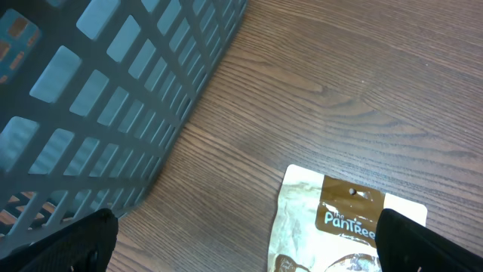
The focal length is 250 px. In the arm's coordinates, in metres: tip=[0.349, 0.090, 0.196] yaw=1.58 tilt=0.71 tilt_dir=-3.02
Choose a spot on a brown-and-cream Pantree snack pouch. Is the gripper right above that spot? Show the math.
Brown-and-cream Pantree snack pouch: pixel (330, 208)
Where the gripper would land: (258, 207)
Gap right in the picture: about 0.079 m
Gap up in the picture: about 0.001 m
Picture right, in the arm's axes = (cos(yaw), sin(yaw)) = (cos(1.58), sin(1.58)) = (-0.009, 1.000)
Picture up, in the arm's axes = (-sin(yaw), cos(yaw)) = (-1.000, -0.009)
Move = gap right * picture right + gap up * picture up = 0.079 * (-0.009, 1.000) + 0.001 * (-1.000, -0.009) = (-0.002, 0.079) m
Target = tip + move = (0.349, 0.090) + (-0.002, 0.079) = (0.347, 0.169) m
Length of the move = sqrt((-0.002)^2 + 0.079^2) = 0.079 m
Lined up (within 0.02 m)? 0.079 >= 0.02, so no
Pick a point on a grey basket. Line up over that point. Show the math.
Grey basket: pixel (109, 61)
Where the gripper would land: (258, 207)
Gap right in the picture: about -0.077 m
Gap up in the picture: about 0.085 m
Picture right, in the arm's axes = (cos(yaw), sin(yaw)) = (cos(1.58), sin(1.58)) = (-0.009, 1.000)
Picture up, in the arm's axes = (-sin(yaw), cos(yaw)) = (-1.000, -0.009)
Move = gap right * picture right + gap up * picture up = -0.077 * (-0.009, 1.000) + 0.085 * (-1.000, -0.009) = (-0.084, -0.078) m
Target = tip + move = (0.349, 0.090) + (-0.084, -0.078) = (0.265, 0.012) m
Length of the move = sqrt((-0.084)^2 + (-0.078)^2) = 0.115 m
Already lined up (within 0.02 m)? 0.115 >= 0.02, so no
